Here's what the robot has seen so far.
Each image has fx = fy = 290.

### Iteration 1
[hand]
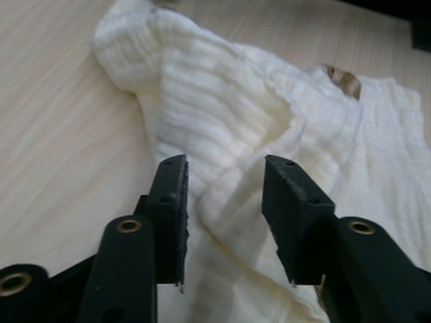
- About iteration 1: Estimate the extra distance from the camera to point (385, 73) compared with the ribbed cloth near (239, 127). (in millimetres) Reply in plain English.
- About 66mm further away.
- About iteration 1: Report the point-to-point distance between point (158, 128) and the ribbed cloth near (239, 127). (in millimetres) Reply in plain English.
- Around 44mm.

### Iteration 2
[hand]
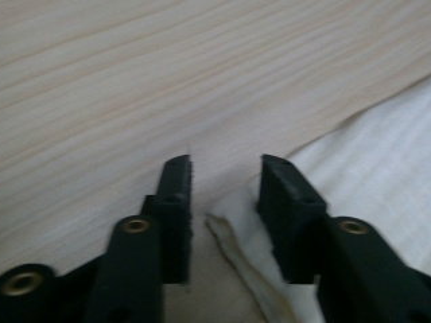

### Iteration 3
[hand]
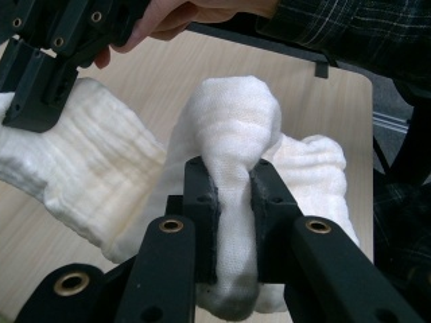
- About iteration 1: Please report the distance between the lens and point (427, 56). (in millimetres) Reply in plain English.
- Point (427, 56) sits about 238mm away.
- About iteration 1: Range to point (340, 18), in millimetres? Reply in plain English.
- Roughly 256mm from the viewpoint.
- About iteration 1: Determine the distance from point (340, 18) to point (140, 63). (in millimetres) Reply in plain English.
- approx 186mm
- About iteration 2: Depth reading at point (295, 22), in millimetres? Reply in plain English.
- Maybe 161mm.
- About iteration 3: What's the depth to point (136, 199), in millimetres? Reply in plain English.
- About 157mm.
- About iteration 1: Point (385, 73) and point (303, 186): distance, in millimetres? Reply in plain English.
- Roughly 186mm.
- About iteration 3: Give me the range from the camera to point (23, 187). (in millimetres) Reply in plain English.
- The depth is 148mm.
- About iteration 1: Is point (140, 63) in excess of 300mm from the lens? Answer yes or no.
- no
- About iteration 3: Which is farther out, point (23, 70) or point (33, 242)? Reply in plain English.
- Point (33, 242) is more distant.
